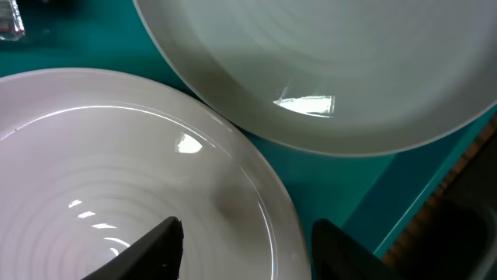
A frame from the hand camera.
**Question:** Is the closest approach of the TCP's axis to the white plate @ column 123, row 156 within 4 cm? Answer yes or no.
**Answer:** No.

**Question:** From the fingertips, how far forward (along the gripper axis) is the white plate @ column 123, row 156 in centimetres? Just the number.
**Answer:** 2.8

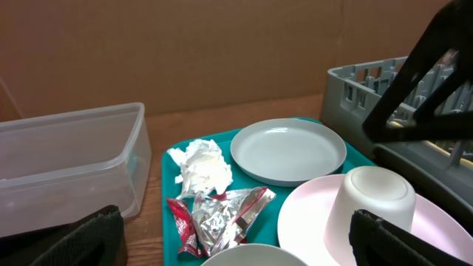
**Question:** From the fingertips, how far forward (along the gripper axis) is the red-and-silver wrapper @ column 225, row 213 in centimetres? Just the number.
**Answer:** 13.6

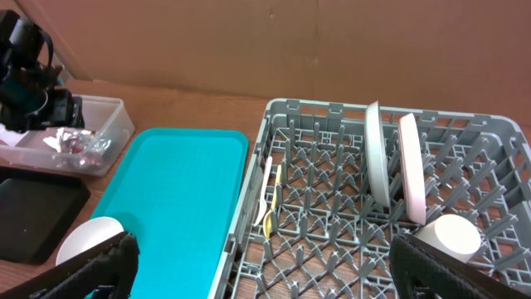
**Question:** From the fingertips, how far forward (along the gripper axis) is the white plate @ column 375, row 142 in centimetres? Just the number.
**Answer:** 29.0

